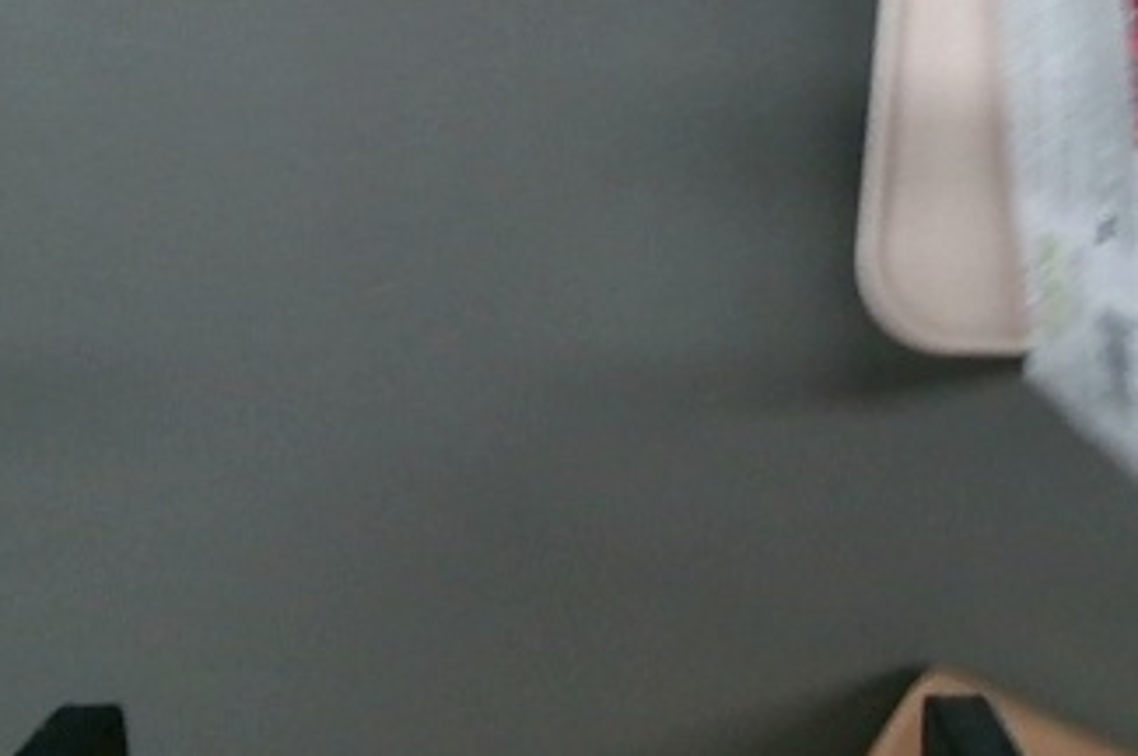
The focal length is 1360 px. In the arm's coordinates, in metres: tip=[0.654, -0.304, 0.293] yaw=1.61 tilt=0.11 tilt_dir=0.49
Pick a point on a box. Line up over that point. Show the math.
Box: at (1136, 15)
Where the gripper would land: (531, 209)
Error right in the picture ≈ 0.143 m
Error up in the picture ≈ 0.069 m
Picture right, in the arm's axes = (cos(yaw), sin(yaw)) = (cos(1.61), sin(1.61)) = (-0.039, 0.999)
Picture up, in the arm's axes = (-sin(yaw), cos(yaw)) = (-0.999, -0.039)
Move = error right × picture right + error up × picture up = 0.143 × (-0.039, 0.999) + 0.069 × (-0.999, -0.039) = (-0.075, 0.140) m
Goal = tip + move = (0.654, -0.304) + (-0.075, 0.140) = (0.579, -0.164) m
Distance to move = √((-0.075)² + 0.140²) = 0.159 m
Lined up before moving (within 0.02 m)? 0.159 ≥ 0.02, so no
